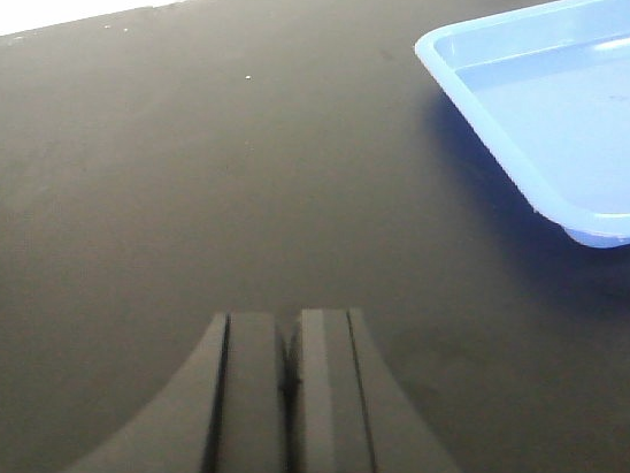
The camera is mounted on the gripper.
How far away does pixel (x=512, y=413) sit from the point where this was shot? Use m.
0.229 metres.
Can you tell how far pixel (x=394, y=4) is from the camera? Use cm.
59.3 centimetres.
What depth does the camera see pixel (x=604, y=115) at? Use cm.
37.0 centimetres.
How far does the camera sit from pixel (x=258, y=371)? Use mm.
93 millimetres.
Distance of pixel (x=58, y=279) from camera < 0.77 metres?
Yes.
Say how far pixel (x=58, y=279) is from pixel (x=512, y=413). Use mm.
254 millimetres.
